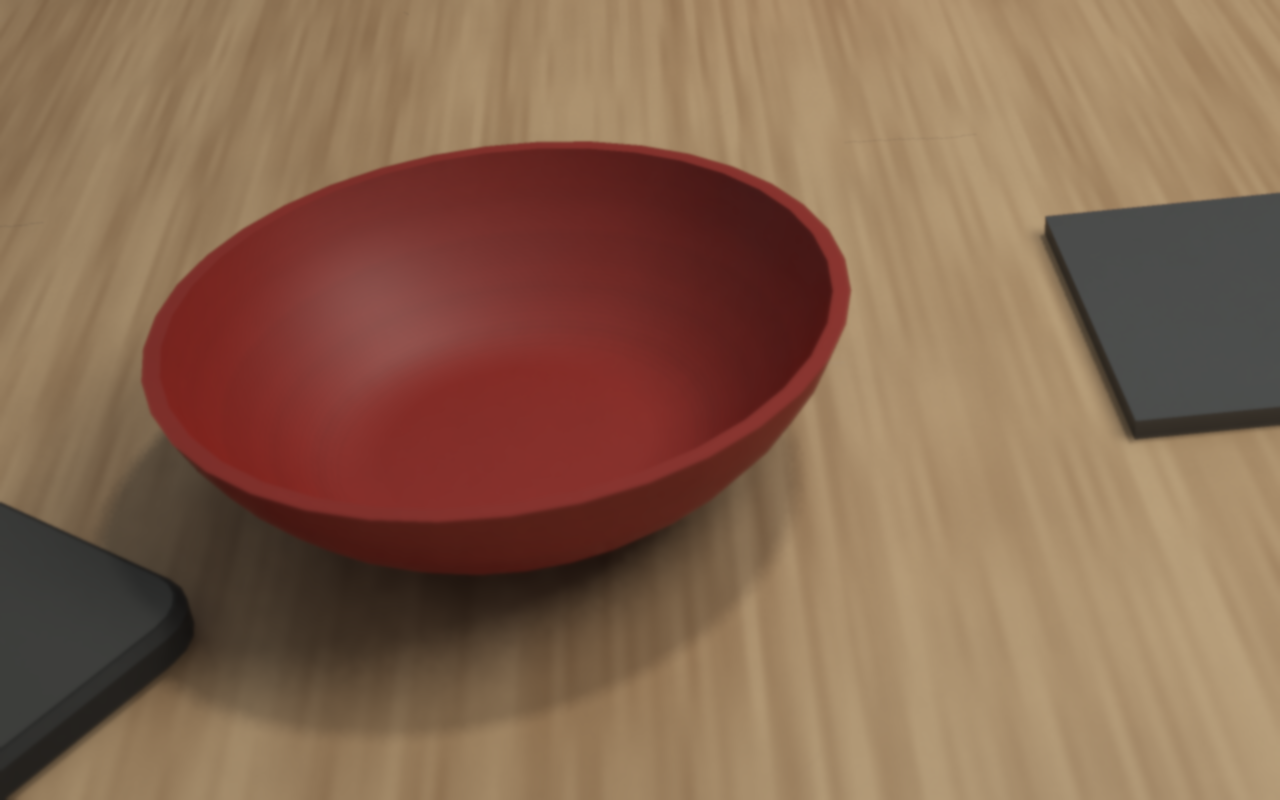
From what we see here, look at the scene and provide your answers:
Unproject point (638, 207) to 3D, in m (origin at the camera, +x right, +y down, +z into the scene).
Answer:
(0.000, -0.036, 0.368)

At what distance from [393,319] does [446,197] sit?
0.03m

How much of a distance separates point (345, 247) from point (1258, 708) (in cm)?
18.3

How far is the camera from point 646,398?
1.148ft

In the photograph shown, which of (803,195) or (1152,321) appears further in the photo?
(803,195)

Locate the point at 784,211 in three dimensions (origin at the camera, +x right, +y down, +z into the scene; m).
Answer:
(0.025, -0.033, 0.345)

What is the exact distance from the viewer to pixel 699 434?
0.34 meters

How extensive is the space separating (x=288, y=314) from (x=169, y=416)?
0.05 m

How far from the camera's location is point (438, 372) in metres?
0.36

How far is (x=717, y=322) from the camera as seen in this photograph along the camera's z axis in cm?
35.4

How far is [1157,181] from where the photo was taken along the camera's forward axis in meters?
0.41

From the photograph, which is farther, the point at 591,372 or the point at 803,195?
the point at 803,195

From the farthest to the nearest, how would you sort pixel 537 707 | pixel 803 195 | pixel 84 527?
pixel 803 195 > pixel 84 527 > pixel 537 707

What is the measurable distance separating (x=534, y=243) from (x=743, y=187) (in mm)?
45

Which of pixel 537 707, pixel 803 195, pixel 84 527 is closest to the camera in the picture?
pixel 537 707

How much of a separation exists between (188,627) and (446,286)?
0.302 ft

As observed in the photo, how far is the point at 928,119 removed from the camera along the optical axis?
0.44 meters

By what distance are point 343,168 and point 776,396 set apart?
0.18 m

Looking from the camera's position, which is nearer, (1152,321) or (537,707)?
(537,707)

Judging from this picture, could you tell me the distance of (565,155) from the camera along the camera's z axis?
0.37 m

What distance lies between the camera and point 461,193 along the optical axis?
373mm

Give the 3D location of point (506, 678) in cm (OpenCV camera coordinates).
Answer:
(-2.0, 4.2, 29.8)

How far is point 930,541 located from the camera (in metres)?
0.32
